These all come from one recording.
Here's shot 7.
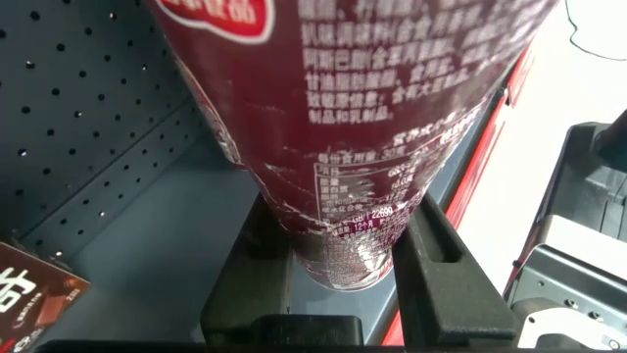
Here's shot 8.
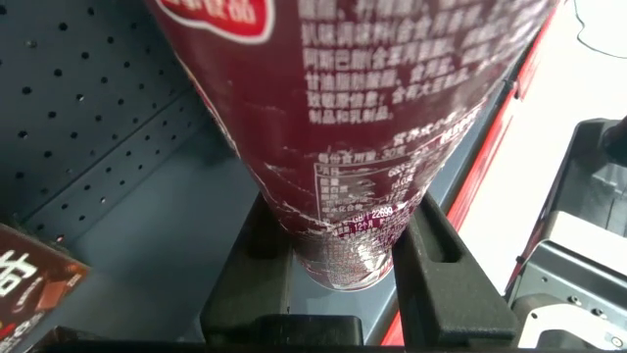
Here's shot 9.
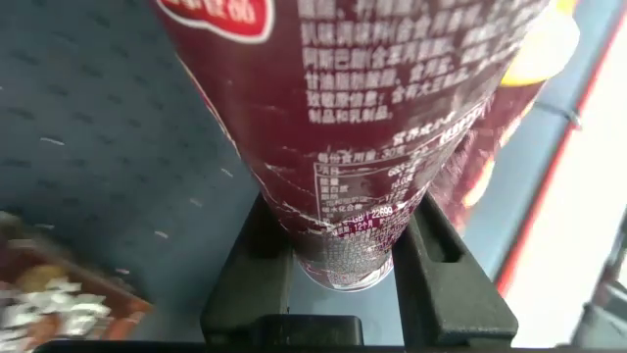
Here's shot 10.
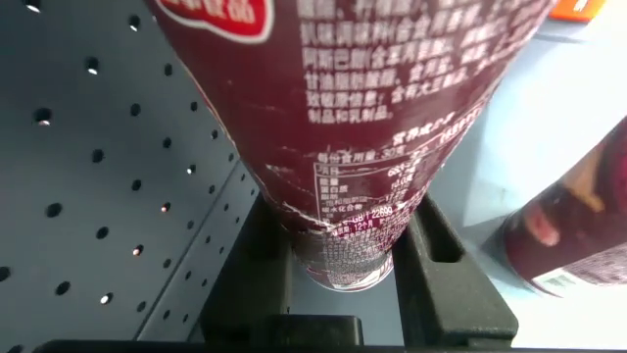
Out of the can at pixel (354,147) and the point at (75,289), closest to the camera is the can at pixel (354,147).
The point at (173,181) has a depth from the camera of 16.0 cm.
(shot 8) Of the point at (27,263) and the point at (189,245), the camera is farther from the point at (189,245).
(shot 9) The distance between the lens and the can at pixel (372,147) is 4.7 cm.
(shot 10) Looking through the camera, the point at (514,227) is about 20.5 cm away.
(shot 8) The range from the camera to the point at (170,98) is 34.2 cm.
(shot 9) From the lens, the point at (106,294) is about 24.4 cm away.
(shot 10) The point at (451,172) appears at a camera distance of 25.7 cm.
